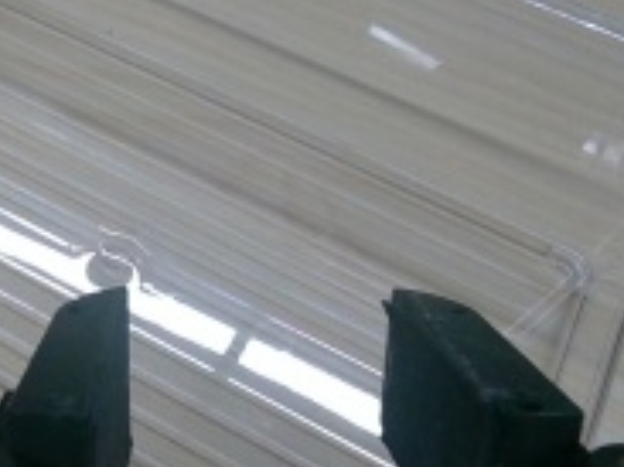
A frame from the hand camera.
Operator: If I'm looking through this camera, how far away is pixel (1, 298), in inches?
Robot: That's 8.1 in.
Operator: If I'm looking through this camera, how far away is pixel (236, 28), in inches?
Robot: That's 11.0 in.
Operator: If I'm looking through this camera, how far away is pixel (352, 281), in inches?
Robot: That's 9.0 in.
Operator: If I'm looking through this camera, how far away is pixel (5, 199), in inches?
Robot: That's 8.8 in.
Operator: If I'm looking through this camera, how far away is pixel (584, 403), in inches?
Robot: That's 8.7 in.
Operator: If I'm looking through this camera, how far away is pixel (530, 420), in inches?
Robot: That's 2.9 in.
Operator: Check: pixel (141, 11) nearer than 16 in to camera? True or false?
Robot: True.
